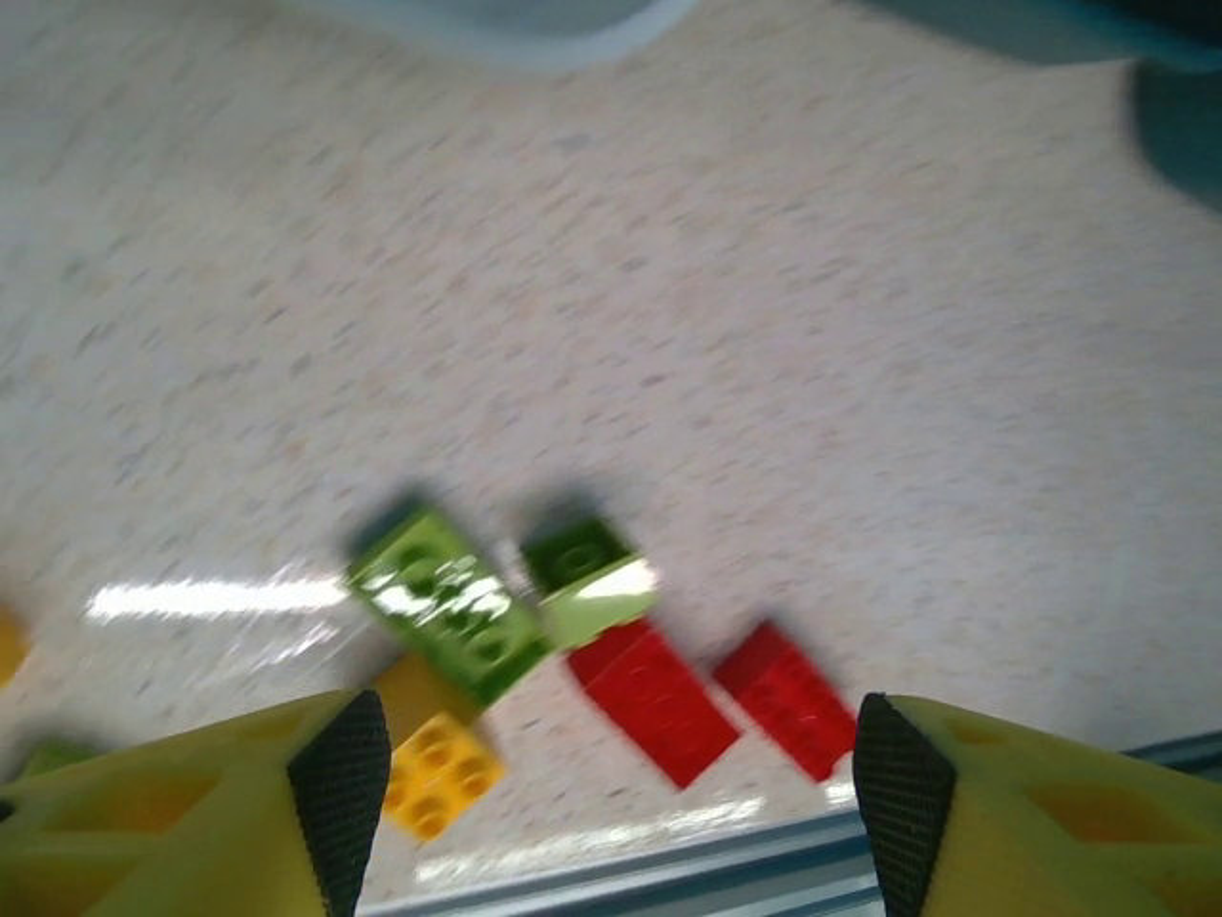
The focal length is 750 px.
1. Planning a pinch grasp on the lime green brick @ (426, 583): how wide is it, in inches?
About 1.3 in
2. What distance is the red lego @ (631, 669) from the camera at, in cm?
About 23.9 cm
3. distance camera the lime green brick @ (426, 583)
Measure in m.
About 0.218 m
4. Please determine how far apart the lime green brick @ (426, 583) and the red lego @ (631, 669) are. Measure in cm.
About 7.1 cm
